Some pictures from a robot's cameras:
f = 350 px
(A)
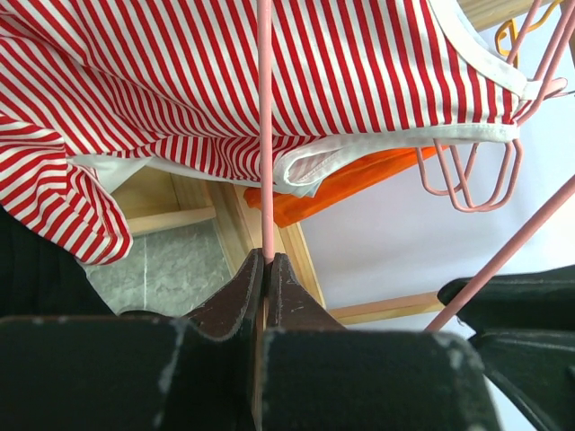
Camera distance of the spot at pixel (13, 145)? 23.2 cm.
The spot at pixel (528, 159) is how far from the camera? 64.5 cm.
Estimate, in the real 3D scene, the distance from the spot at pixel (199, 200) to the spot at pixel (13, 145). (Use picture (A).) 26.5 cm.
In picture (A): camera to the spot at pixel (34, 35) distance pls 23.4 cm.
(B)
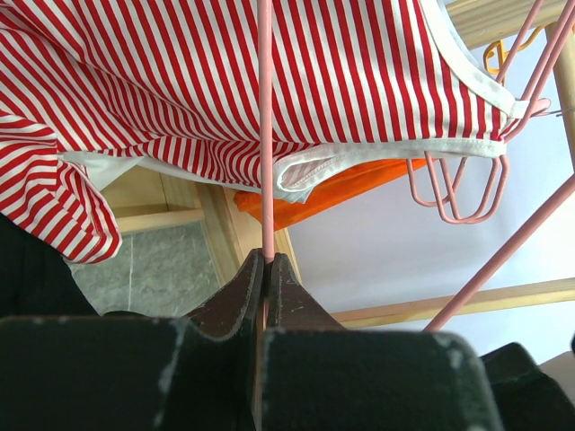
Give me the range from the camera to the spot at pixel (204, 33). 22.4 cm.
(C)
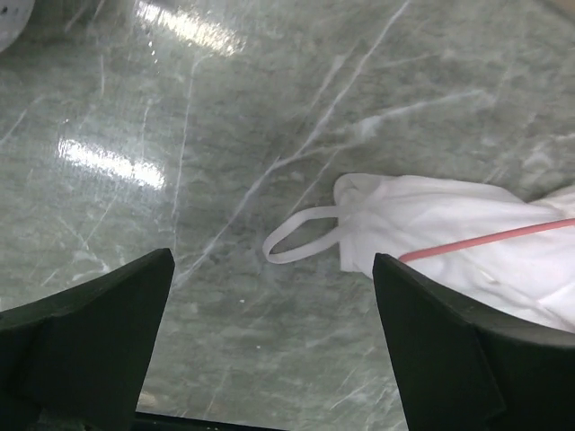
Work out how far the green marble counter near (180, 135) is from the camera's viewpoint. 20.9 cm.
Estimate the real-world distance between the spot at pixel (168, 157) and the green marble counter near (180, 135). 1.6 cm.
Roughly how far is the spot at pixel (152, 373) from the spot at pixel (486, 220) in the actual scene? 26.9 cm.
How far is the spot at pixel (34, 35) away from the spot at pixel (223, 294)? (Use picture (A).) 25.1 cm.
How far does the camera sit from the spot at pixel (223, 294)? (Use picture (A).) 9.5 cm.
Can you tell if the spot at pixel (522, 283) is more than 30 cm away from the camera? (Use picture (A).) No.
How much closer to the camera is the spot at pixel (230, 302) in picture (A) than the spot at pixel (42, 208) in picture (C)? 12.1 cm.
